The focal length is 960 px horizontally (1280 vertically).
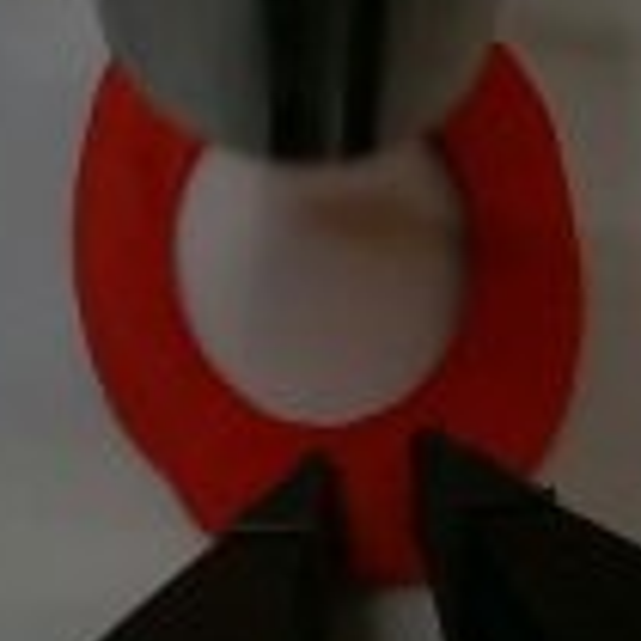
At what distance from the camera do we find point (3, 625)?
0.14 meters

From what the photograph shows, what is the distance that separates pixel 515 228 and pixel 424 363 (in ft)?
0.08

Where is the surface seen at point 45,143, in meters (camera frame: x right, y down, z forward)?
(-0.049, -0.024, 0.173)

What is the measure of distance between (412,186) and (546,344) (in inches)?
1.24

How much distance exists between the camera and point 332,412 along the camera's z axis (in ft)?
0.50

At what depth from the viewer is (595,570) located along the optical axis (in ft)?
0.32

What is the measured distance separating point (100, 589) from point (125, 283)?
0.04 m

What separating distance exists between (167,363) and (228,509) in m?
0.02

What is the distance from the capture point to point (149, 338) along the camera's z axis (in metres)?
0.15

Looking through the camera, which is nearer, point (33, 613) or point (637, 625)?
point (637, 625)

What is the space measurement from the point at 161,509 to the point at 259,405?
1.9cm

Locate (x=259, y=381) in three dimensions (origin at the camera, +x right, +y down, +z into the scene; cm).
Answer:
(-1.0, 0.7, 15.3)

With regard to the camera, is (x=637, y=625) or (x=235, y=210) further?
(x=235, y=210)

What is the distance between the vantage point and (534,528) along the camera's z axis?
10.8cm

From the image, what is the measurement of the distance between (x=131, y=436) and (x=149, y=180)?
0.109 ft

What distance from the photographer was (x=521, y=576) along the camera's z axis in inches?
3.85

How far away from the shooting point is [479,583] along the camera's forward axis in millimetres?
109

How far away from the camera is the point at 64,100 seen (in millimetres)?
176

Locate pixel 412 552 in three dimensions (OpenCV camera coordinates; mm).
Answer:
(14, 26, 141)

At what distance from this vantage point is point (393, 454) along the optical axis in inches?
5.73
